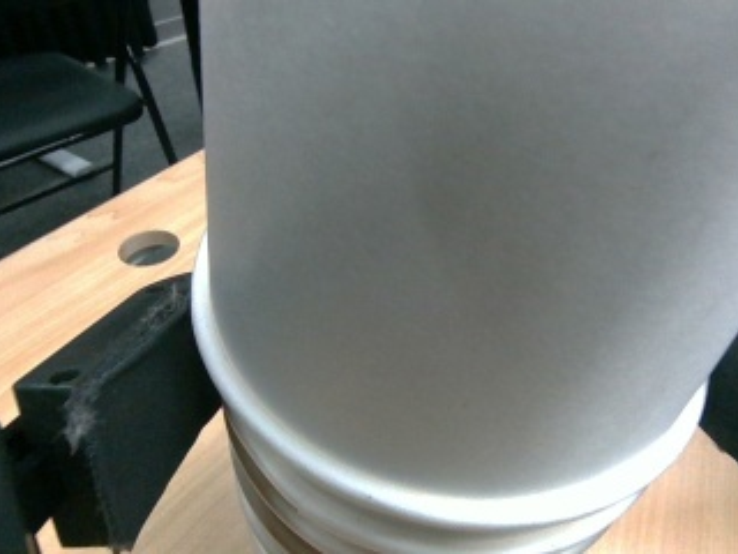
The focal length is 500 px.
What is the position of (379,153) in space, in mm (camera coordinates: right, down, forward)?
(1, -9, 39)

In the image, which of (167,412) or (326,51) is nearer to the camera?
(326,51)

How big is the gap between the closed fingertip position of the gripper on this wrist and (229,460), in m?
0.245

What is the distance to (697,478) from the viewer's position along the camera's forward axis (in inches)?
12.15

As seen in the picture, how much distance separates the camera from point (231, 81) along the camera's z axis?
0.045 meters

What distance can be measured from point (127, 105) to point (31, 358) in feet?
2.740

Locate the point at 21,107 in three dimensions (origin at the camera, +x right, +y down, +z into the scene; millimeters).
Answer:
(-670, -329, 1009)

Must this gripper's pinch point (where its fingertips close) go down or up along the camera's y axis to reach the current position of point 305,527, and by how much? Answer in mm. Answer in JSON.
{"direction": "down", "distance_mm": 27}

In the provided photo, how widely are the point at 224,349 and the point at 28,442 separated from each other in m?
0.027

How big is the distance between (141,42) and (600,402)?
2720mm

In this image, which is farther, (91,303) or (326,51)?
(91,303)

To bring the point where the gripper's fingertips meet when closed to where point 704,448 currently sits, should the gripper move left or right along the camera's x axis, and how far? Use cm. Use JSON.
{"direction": "right", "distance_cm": 21.1}

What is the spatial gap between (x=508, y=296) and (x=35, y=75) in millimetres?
1371

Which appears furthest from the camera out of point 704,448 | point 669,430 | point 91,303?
point 91,303

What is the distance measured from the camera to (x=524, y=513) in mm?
56

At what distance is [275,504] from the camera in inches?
2.90

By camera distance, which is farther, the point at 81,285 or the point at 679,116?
the point at 81,285

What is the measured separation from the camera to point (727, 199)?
36 millimetres

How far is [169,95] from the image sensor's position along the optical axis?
6.813 ft

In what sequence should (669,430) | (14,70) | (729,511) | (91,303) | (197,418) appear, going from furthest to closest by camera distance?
(14,70) > (91,303) > (729,511) > (197,418) > (669,430)

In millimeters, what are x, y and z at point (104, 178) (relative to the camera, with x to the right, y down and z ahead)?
(-827, -308, 1624)

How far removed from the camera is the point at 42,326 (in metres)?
0.384

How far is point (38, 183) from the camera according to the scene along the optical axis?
62.60 inches

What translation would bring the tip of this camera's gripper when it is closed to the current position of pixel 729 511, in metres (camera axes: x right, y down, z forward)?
(0.207, 0.138, 0.181)

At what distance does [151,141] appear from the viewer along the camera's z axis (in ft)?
5.893

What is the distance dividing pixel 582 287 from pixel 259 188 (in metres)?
0.030

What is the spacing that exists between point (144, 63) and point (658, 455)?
2645mm
